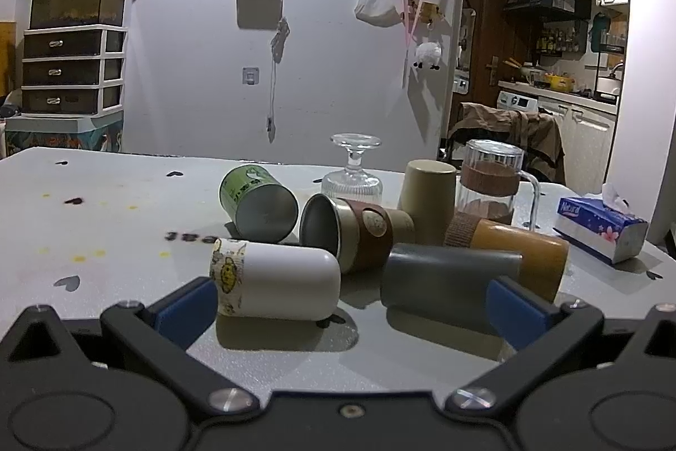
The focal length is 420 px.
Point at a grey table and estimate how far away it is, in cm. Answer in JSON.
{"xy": [67, 236], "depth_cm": 39.3}
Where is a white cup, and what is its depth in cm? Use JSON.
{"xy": [280, 281], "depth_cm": 30.0}
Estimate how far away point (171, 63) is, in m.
1.257
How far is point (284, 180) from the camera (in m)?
0.685
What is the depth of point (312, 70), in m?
1.303
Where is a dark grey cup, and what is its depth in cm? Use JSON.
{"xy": [448, 281], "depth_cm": 31.9}
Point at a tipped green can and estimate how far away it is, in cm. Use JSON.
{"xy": [258, 203], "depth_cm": 43.3}
